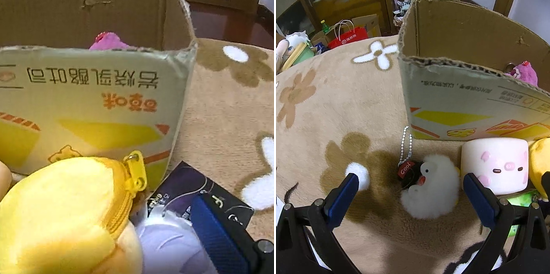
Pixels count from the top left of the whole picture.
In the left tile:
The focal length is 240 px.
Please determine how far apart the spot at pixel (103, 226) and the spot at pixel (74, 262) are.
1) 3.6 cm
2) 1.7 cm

2

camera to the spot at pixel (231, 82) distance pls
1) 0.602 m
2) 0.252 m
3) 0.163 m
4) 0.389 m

2

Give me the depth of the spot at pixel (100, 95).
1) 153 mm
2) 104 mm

2

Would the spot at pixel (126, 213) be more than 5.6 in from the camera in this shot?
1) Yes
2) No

2

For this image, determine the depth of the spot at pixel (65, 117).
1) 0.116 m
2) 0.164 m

1

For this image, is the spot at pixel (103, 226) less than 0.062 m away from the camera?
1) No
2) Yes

1

